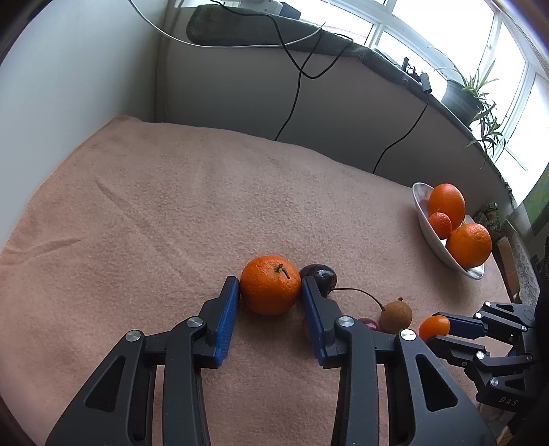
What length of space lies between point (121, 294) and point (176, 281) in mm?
38

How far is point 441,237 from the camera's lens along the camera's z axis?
0.21 meters

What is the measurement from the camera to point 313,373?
0.10 meters

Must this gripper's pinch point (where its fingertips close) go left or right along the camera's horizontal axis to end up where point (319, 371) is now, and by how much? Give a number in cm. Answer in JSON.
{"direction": "right", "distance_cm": 3.1}

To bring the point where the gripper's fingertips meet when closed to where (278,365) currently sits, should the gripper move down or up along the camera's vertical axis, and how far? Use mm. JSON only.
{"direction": "down", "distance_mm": 45}

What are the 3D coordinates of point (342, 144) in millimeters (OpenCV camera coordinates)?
(155, -177, 407)

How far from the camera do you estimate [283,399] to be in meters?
0.09

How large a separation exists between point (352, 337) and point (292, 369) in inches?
2.26

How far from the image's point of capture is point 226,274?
0.13 meters

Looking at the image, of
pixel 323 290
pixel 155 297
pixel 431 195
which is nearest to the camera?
pixel 155 297

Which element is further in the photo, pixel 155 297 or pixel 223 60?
pixel 223 60

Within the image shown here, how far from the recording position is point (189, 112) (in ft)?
1.16

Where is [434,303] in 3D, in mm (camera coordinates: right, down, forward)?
(177, 81, 164)

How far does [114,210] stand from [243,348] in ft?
0.46

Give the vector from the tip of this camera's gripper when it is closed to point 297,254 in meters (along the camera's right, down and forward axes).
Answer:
(0.021, -0.014, 0.028)

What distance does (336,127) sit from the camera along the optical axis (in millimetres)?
377

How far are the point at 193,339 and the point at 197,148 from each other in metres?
0.20

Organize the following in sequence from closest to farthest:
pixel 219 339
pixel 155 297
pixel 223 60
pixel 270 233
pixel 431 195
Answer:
1. pixel 219 339
2. pixel 155 297
3. pixel 270 233
4. pixel 431 195
5. pixel 223 60

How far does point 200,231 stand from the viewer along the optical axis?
0.15m

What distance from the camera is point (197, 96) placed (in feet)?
1.08

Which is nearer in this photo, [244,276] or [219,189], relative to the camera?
[244,276]

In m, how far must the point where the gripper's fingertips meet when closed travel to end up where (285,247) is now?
0.04

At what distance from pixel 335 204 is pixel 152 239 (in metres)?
0.18

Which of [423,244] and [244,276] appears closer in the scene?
[244,276]

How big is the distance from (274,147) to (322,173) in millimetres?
70

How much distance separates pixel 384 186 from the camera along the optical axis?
286 mm

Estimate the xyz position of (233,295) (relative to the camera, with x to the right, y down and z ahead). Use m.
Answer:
(-0.019, 0.035, 0.102)
